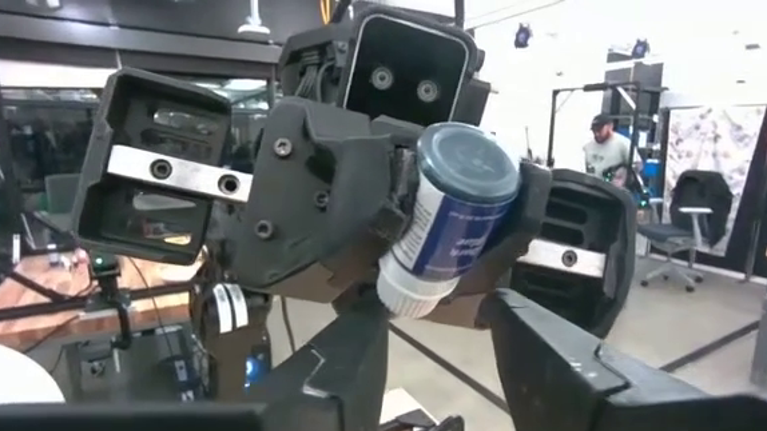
**Question:** If the end effector wanted to touch the white cap at [408, 294], how should it shift along each of its own axes (centimetres)?
**Answer:** 1.0 centimeters left, 1.4 centimeters up and 1.7 centimeters back to reach the white cap at [408, 294].

